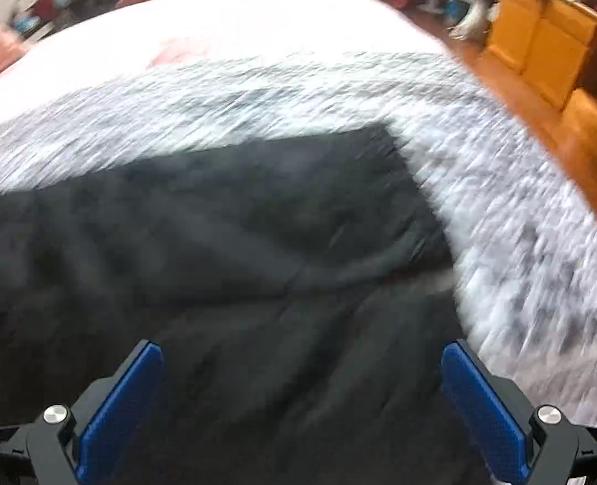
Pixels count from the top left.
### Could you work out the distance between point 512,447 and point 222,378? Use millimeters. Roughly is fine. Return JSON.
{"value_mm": 231}

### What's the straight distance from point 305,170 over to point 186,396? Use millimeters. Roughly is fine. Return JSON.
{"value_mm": 268}

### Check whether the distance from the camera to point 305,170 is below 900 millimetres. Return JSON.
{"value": true}

